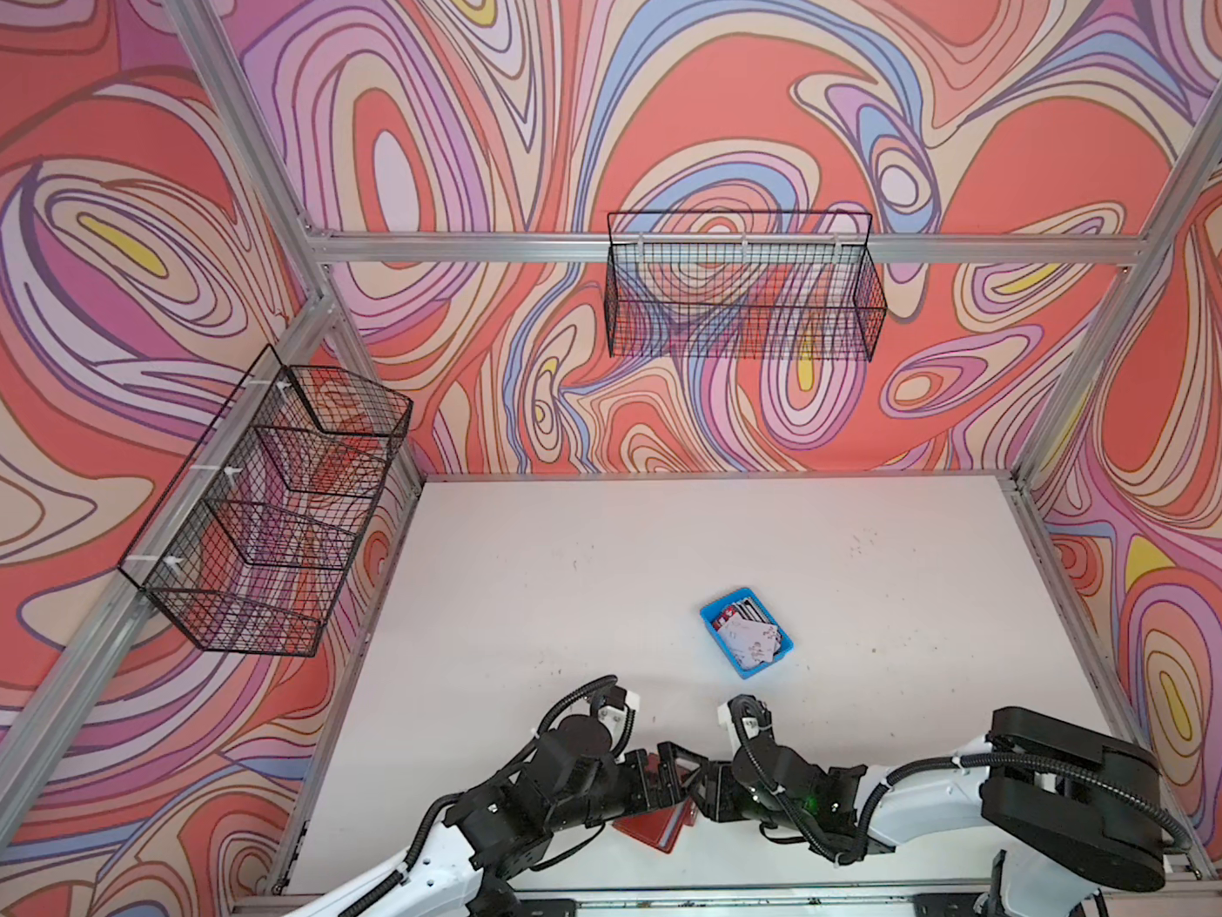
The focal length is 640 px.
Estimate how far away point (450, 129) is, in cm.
83.1
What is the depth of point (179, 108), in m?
0.713
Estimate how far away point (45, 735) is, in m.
0.518
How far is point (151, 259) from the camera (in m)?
0.671
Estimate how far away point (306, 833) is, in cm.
82.6
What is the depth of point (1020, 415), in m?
1.196
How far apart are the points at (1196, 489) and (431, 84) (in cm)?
111.5
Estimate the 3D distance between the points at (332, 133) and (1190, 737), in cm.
139.6
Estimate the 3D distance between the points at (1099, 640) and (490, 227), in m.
1.165
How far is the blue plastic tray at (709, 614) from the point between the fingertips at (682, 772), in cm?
28.2
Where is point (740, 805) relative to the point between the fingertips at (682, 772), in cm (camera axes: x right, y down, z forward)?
6.8, 2.6, -3.6
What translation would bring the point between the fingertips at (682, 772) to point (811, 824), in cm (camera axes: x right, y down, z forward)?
13.6, 0.9, -12.4
